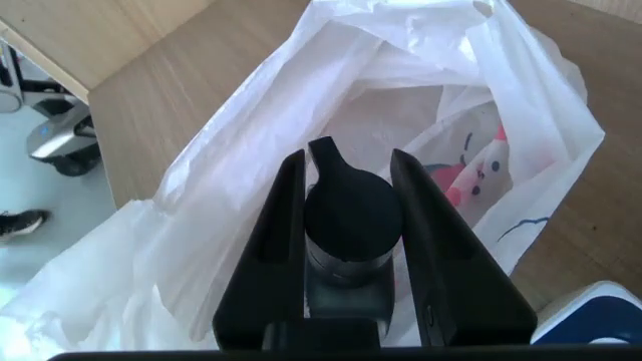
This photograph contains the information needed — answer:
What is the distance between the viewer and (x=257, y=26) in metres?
0.43

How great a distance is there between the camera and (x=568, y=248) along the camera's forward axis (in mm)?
202

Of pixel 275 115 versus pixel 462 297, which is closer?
pixel 462 297

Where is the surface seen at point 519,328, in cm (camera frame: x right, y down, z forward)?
(3.8, 2.9, 6.2)

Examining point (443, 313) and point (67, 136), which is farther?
point (67, 136)

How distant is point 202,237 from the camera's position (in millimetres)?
244

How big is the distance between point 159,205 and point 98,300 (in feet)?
0.23

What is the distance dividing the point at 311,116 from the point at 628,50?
0.25 meters

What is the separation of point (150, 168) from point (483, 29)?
1.053ft

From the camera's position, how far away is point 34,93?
1.43 meters

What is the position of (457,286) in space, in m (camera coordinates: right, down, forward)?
(0.030, 0.023, 0.070)

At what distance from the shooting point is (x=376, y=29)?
0.21 meters

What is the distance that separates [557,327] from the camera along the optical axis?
0.416ft

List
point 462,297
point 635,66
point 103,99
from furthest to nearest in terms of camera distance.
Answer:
point 103,99
point 635,66
point 462,297

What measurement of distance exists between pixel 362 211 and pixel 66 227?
5.320 ft

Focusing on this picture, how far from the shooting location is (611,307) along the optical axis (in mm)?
126

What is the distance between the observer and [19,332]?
169 millimetres
